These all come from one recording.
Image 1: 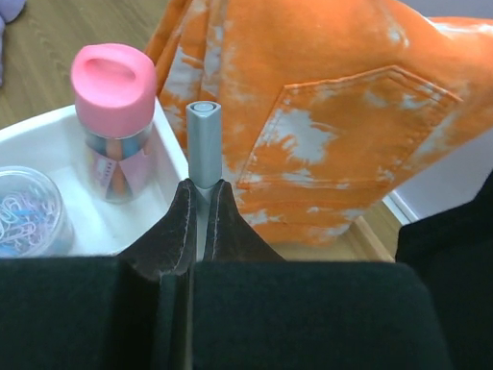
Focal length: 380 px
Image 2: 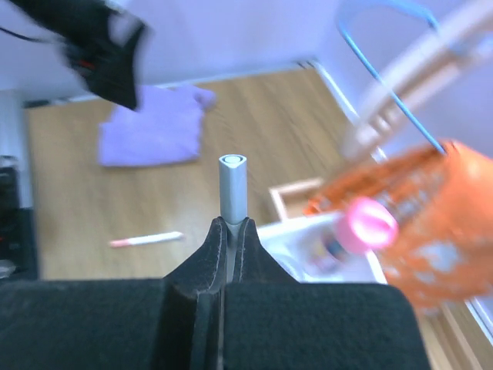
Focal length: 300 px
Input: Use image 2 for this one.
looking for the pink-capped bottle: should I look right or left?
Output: right
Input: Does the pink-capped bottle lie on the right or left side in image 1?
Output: left
